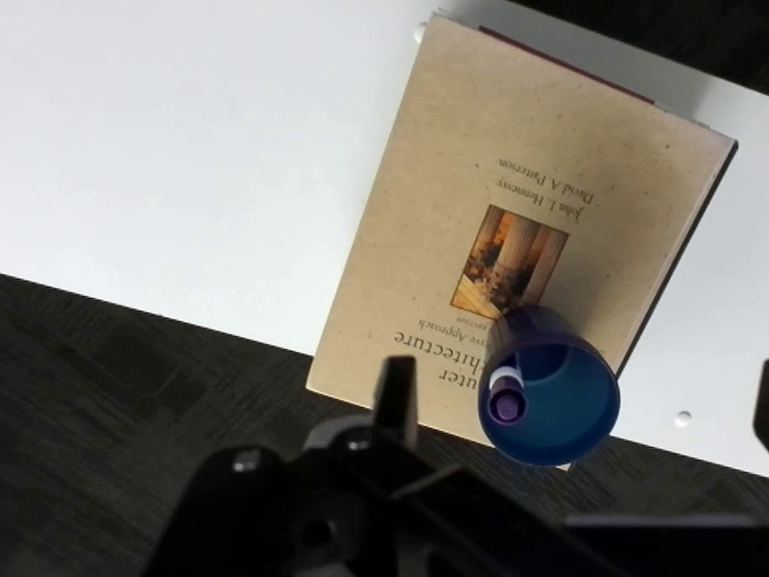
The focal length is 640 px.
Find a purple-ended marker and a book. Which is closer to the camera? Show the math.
Purple-ended marker: at (506, 382), depth ≈ 30.0 cm
Book: at (545, 183), depth ≈ 37.5 cm
Depths: 30.0 < 37.5
Closer to the camera: purple-ended marker
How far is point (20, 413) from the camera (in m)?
1.196
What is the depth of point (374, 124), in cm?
45.1
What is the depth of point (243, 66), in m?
0.435
